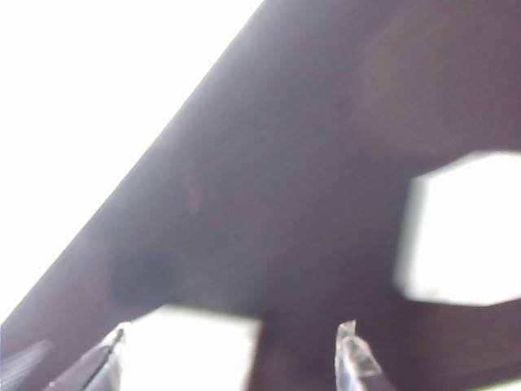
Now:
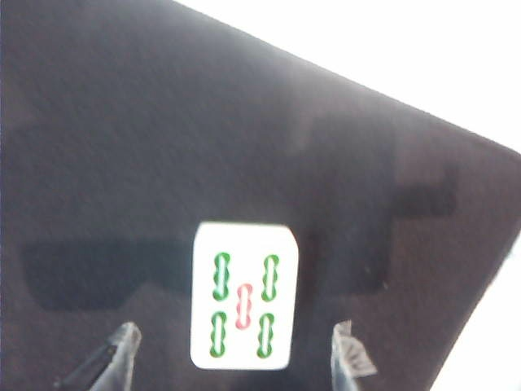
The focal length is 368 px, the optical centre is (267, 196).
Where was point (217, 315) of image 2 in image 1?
out of view
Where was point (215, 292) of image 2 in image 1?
out of view
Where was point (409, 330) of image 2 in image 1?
out of view
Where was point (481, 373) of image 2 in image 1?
out of view
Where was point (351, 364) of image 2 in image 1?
on the gripper
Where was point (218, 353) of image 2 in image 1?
out of view
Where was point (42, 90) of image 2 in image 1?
out of view
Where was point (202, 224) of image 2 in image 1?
out of view
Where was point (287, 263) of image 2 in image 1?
out of view
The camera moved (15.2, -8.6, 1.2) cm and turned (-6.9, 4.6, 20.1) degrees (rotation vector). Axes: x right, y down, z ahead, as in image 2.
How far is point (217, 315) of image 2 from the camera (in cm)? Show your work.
Match in image 1: out of view, so can't triangulate
Depth by eye ≈ 12.3 cm
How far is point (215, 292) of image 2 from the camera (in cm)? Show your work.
Match in image 1: out of view, so can't triangulate
Depth by eye ≈ 12.1 cm
